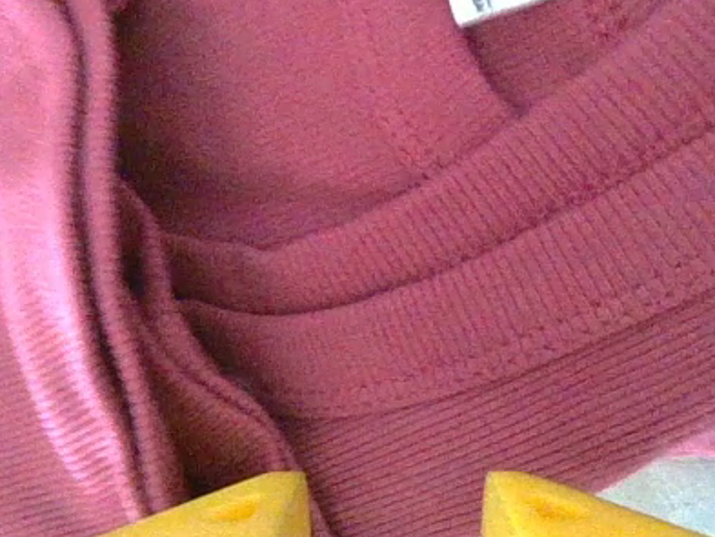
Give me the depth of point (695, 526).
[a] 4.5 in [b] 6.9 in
[a] 4.5 in
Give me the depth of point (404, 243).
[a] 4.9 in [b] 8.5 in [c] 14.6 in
[a] 4.9 in
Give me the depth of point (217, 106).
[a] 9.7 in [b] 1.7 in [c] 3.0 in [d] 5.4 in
[d] 5.4 in
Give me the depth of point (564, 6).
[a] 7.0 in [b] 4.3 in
[b] 4.3 in
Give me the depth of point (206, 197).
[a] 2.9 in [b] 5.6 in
[b] 5.6 in
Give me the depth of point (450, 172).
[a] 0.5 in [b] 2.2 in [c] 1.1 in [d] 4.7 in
[d] 4.7 in
